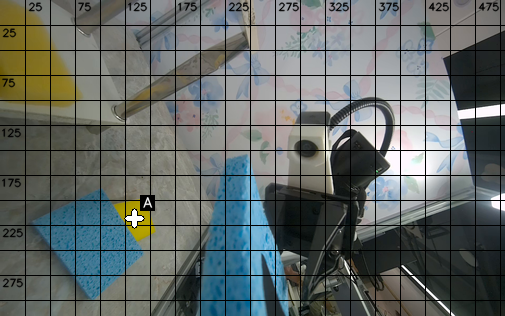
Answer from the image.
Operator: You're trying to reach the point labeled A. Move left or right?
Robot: left
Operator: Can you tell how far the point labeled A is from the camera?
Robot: around 12.9 in
